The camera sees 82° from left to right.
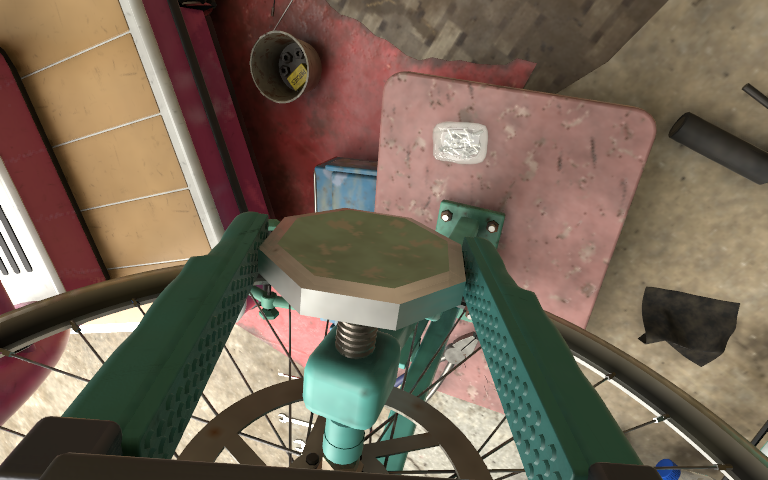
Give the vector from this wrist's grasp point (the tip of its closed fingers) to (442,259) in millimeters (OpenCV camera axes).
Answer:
(27, 5, -15)

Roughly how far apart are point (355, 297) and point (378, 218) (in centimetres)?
6.0

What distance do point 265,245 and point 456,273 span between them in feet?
0.208

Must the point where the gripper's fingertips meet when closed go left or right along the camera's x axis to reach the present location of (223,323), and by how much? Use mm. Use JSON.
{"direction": "left", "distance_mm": 34}

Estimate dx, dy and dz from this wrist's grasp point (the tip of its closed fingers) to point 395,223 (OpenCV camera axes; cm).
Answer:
(1.2, -0.9, 1.0)

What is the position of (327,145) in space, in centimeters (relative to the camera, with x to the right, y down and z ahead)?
(-8.6, -14.5, 68.2)

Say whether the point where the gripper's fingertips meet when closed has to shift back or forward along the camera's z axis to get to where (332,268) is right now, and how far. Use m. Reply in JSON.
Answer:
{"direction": "back", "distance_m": 0.028}

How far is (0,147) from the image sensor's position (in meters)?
0.553

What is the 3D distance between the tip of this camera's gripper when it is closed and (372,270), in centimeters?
2.7

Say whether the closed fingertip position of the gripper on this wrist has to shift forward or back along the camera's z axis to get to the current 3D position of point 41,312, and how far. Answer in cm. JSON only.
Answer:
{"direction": "forward", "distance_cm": 17.8}

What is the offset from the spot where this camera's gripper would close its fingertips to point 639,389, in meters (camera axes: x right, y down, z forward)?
(0.218, 0.121, 0.200)

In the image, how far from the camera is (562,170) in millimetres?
479

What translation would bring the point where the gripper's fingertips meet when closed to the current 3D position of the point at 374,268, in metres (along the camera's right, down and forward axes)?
(0.004, 0.007, -0.024)

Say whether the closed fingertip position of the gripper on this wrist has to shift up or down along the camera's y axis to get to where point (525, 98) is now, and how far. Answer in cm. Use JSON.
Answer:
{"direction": "up", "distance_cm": 15.0}

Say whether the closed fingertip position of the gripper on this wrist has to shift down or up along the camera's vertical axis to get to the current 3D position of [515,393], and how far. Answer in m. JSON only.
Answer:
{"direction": "down", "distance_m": 0.034}

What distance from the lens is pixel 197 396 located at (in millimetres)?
97

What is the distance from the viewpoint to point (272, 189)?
2.443ft

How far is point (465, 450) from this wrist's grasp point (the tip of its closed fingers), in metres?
0.145

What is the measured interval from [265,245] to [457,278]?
6.4 cm

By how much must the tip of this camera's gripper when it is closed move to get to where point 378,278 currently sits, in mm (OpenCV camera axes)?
(5, 10, -31)
